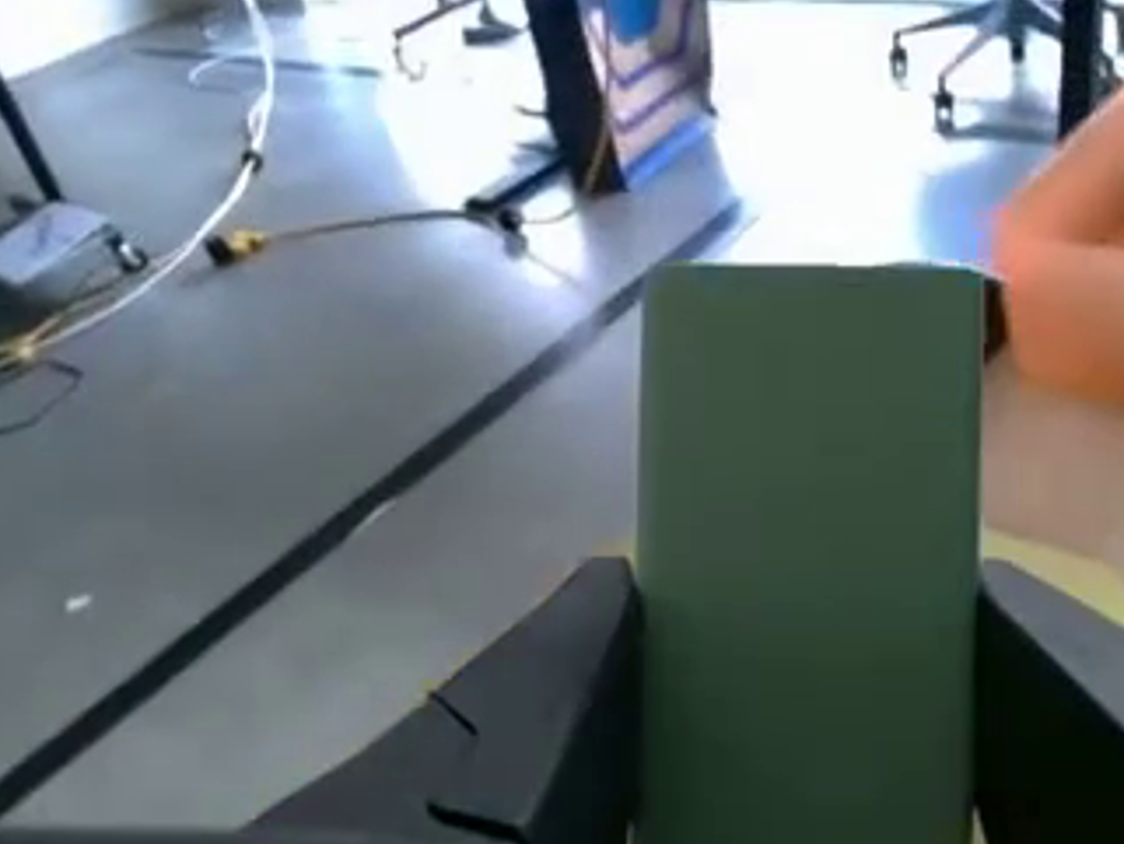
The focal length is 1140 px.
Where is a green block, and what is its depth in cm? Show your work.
Position in the image: (807, 362)
Edge pixels: (647, 611), (973, 619)
Apparent size = √((973 - 647)² + (619 - 611)²) = 326 px
Physical size ≈ 2.7 cm
Distance = focal length · physical size / apparent size = 1140 · 2.7 / 326 = 9.4 cm
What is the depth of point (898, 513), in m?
0.093
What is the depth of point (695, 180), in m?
2.785
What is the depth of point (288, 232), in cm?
295.2
